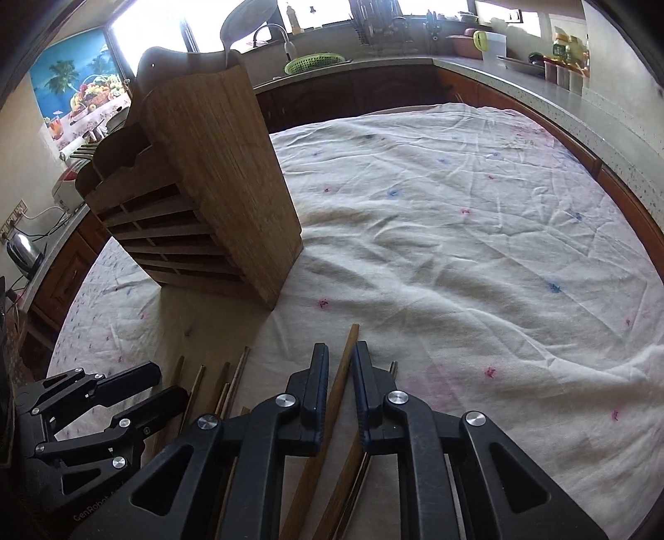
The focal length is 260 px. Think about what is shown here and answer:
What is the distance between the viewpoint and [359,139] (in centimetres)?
27.7

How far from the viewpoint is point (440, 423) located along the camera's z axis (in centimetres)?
6.6

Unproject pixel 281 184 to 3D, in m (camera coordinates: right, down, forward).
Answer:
(-0.034, -0.061, 0.145)

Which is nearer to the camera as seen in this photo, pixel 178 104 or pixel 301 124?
pixel 178 104

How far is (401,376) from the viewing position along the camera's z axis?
0.373 ft

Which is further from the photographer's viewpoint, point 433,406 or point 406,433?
point 433,406

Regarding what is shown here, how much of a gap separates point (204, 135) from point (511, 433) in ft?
0.618

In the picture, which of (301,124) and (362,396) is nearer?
(362,396)

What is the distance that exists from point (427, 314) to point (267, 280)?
0.093 m

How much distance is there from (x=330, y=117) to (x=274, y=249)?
1.090 m

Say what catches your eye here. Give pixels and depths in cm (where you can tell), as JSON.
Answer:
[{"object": "green basket", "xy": [316, 62]}, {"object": "brown chopstick", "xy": [345, 366], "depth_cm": 12.4}, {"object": "white floral cloth", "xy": [477, 249], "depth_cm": 14.6}, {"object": "kettle", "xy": [23, 249]}, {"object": "kitchen counter", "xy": [519, 79]}]

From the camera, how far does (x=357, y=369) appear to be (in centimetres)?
9.9

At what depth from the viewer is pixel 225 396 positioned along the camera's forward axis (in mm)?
126

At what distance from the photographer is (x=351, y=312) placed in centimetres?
14.1

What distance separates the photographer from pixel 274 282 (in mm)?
155

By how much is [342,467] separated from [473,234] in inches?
6.27

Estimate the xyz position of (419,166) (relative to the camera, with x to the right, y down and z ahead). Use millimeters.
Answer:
(78, -111, 214)

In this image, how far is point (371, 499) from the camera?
0.081 metres
